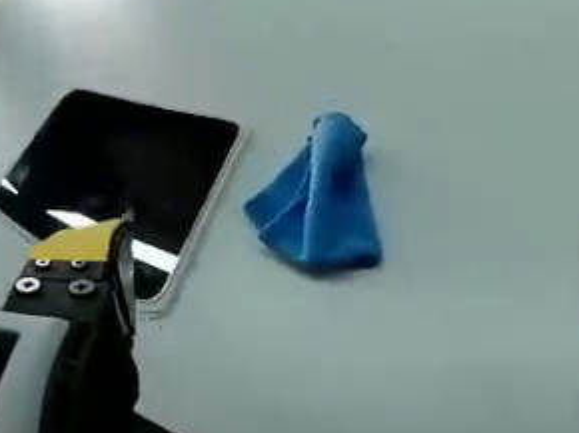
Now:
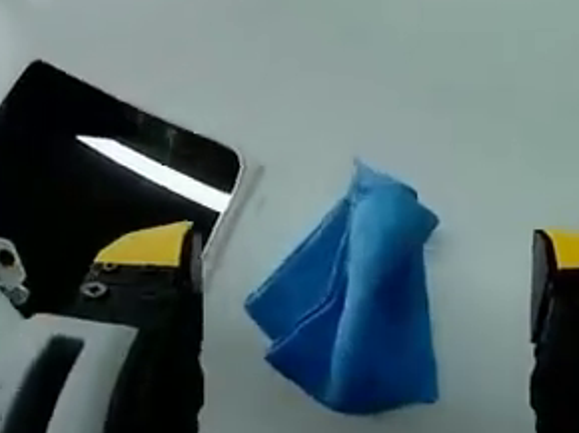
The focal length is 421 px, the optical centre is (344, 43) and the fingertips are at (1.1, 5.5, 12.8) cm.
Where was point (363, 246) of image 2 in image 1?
[319, 155]
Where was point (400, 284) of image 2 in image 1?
[347, 178]
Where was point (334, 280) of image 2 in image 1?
[302, 185]
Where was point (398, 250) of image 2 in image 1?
[343, 155]
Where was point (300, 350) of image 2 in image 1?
[280, 228]
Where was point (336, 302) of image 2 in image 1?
[303, 196]
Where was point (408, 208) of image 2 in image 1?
[347, 128]
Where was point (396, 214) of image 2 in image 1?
[338, 130]
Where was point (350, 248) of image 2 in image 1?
[312, 162]
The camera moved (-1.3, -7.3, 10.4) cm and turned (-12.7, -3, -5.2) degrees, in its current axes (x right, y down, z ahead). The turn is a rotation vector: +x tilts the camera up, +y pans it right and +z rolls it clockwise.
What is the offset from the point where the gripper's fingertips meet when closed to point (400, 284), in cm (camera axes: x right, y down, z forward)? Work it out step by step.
In image 1: (347, 178)
Lens distortion: too large to triangulate
Estimated depth ≈ 14.0 cm
Right of the camera ≈ 2.1 cm
Down from the camera ≈ 9.2 cm
Offset = (right, down, depth) - fingertips = (2.1, 9.2, 14.0) - (1.1, 5.5, 12.8) = (1.0, 3.7, 1.2) cm
Is that point where the fingertips would close? no
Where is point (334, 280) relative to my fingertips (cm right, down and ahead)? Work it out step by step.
In image 1: (302, 185)
Lens distortion: too large to triangulate
Estimated depth ≈ 15.8 cm
Right of the camera ≈ -0.4 cm
Down from the camera ≈ 10.1 cm
Offset = (right, down, depth) - fingertips = (-0.4, 10.1, 15.8) - (1.1, 5.5, 12.8) = (-1.5, 4.6, 3.0) cm
Is that point where the fingertips would close? no
